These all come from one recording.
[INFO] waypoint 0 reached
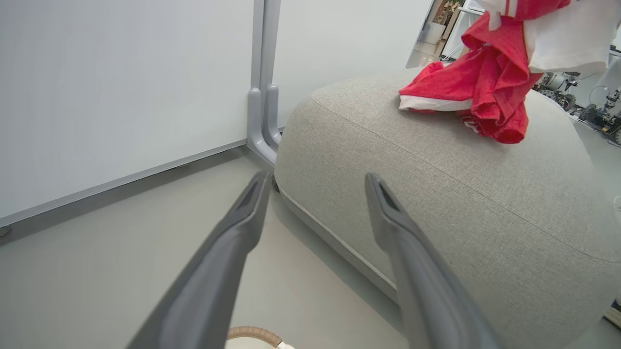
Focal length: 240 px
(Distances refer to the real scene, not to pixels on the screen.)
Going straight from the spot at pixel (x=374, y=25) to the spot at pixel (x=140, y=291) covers 106.6 cm.
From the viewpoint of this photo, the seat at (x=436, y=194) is 31.9 cm away.
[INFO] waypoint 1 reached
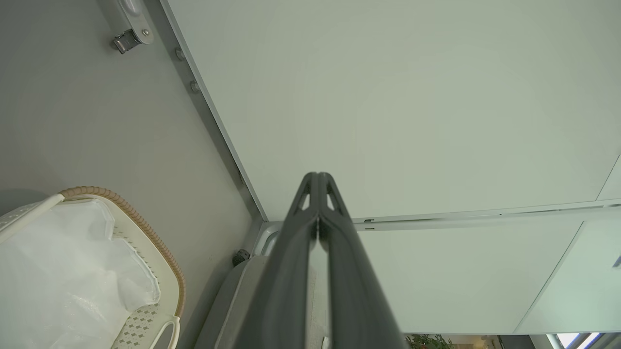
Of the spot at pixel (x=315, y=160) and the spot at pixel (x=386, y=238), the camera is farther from the spot at pixel (x=386, y=238).
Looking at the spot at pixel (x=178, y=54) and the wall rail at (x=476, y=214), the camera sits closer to the spot at pixel (x=178, y=54).
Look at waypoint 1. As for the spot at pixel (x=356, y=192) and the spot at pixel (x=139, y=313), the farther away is the spot at pixel (x=356, y=192).
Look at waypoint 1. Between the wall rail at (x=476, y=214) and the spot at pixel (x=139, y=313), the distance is 98.2 cm.
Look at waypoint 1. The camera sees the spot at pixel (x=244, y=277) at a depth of 68.3 cm.
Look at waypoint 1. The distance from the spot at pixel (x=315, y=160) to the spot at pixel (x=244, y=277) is 40.7 cm.
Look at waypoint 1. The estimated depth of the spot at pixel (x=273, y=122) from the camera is 69.9 cm.
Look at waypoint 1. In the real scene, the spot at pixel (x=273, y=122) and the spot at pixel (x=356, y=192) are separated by 36.6 cm, point to point.
